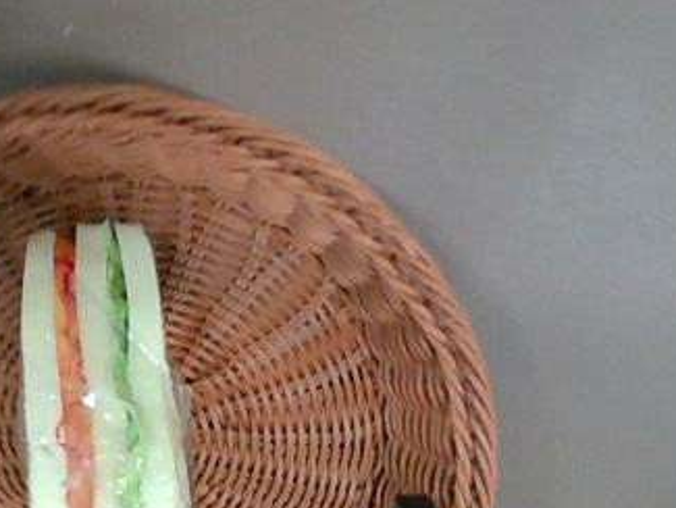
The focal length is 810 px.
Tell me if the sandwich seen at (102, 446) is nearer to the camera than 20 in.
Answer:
yes
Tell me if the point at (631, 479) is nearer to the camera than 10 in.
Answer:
no
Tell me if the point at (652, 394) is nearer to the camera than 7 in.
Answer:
no
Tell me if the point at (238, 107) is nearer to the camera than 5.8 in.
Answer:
no
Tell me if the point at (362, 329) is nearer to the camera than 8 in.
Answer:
no
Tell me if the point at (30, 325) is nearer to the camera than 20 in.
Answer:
yes
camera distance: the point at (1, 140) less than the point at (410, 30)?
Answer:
yes
